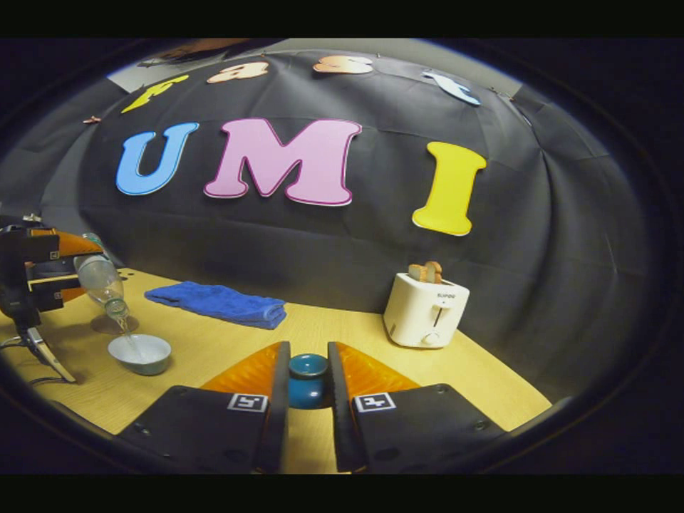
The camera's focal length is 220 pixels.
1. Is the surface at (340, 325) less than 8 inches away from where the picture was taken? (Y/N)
N.
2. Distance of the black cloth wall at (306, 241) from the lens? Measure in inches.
About 19.8 inches.
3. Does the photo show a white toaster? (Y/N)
Y.
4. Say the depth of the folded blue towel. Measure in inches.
About 16.4 inches.
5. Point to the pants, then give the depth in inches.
I can't find the pants in this picture.
